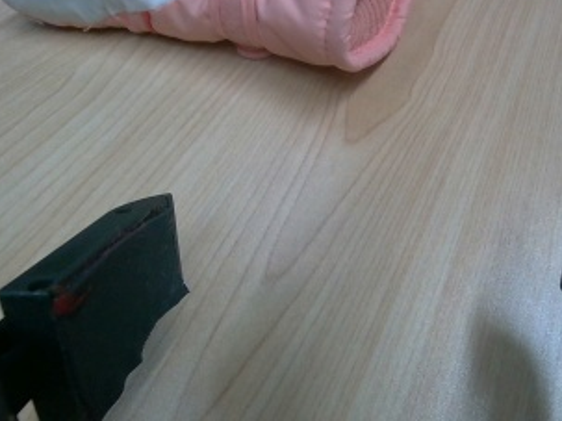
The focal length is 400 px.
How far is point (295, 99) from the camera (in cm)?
16.3
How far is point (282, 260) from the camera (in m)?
0.122
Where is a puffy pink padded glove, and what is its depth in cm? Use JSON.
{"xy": [321, 19], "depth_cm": 14.1}
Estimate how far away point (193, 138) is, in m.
0.153
